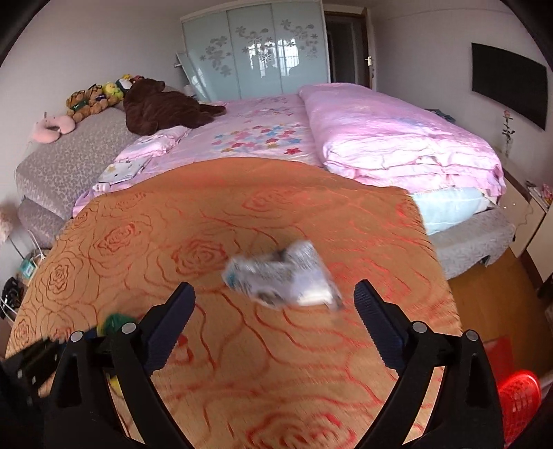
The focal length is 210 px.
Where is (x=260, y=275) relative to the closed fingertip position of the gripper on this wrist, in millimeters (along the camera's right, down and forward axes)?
(-10, -7, 1)

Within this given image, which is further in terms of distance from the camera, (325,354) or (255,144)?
(255,144)

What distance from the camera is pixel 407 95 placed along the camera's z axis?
7.242 ft

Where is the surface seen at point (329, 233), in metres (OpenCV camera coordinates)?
(0.057, 0.007, 0.216)

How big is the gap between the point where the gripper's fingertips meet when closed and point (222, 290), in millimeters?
68

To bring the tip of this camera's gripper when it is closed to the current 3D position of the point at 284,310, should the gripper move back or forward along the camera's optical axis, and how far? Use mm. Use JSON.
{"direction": "forward", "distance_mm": 30}

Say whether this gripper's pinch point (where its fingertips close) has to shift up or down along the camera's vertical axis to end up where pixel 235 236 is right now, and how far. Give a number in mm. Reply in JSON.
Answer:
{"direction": "up", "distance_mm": 26}

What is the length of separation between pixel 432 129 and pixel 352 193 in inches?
23.96

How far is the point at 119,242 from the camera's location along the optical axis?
23.5 cm

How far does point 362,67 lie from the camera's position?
2653 millimetres

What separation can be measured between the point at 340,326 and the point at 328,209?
0.461 feet

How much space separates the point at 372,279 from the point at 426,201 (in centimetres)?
55.8

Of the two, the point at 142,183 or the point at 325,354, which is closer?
the point at 325,354

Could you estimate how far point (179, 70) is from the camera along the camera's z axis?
227.5cm

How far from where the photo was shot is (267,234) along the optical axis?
0.224m

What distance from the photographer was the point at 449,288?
0.481 feet

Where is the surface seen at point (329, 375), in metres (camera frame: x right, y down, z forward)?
(0.038, 0.101, 0.116)

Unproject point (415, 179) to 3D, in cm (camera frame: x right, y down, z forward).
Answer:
(42.5, -14.5, 52.7)

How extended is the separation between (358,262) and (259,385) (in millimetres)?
135

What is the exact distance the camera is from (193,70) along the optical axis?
8.504 ft

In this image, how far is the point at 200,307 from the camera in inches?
6.46

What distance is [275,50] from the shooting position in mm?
2477

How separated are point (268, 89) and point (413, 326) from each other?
367.4 centimetres

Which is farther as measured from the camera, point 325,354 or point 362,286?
point 325,354

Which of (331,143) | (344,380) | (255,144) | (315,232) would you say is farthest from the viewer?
(255,144)

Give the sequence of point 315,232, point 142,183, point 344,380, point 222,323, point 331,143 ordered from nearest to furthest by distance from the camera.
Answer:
point 344,380, point 222,323, point 315,232, point 142,183, point 331,143

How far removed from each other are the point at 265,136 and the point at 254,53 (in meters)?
2.876
